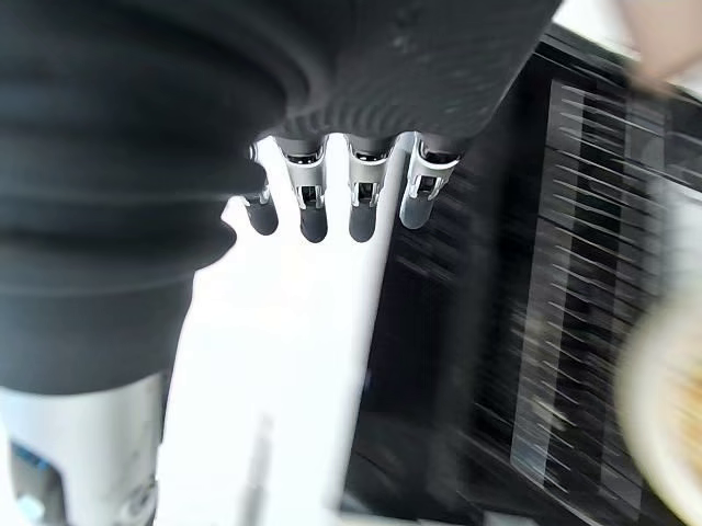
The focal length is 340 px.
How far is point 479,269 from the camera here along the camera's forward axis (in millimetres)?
371

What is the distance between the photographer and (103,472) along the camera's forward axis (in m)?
0.069

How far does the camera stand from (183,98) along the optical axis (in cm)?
4.6

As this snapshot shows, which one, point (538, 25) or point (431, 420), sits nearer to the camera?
point (538, 25)

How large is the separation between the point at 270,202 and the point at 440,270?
0.764 ft

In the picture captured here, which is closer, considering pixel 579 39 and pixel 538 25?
pixel 538 25

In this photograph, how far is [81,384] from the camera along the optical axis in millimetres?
61

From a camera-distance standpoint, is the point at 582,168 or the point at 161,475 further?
the point at 582,168

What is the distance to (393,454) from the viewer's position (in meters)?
0.340

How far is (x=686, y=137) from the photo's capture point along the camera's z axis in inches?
17.07

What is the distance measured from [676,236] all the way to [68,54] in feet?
1.944

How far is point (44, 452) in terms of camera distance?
0.211ft

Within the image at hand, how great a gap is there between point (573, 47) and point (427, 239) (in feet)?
0.992

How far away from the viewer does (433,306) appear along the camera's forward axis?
0.355 meters

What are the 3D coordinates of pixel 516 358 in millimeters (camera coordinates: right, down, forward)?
(195, 83, 373)

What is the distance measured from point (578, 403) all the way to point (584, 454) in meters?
0.055

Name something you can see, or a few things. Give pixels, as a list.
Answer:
- dish [670, 406]

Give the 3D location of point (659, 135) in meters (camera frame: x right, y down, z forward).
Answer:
(0.402, -0.181, 0.424)
